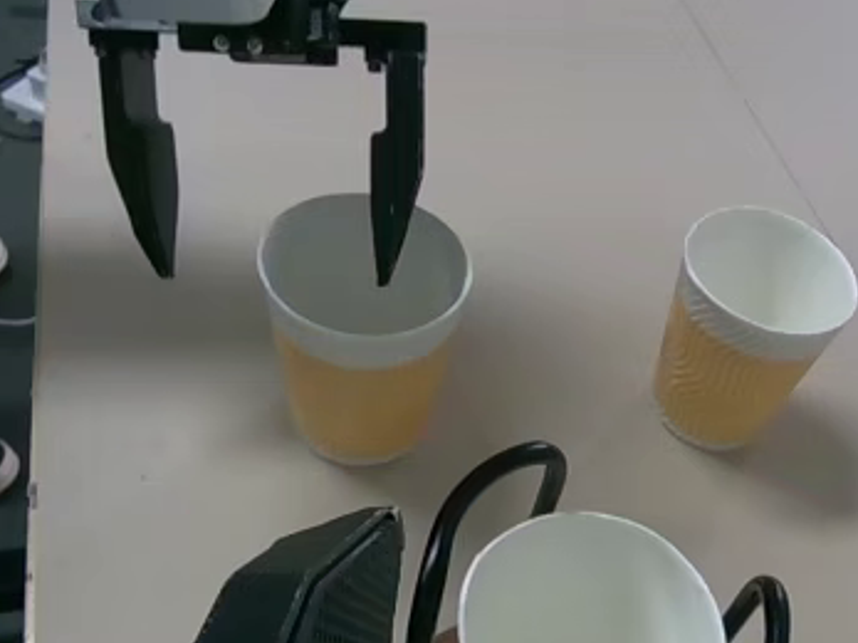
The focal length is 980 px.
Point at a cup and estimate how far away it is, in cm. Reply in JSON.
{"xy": [364, 347], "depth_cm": 32.0}
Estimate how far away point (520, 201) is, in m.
0.490
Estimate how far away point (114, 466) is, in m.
0.354
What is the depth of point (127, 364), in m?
0.382
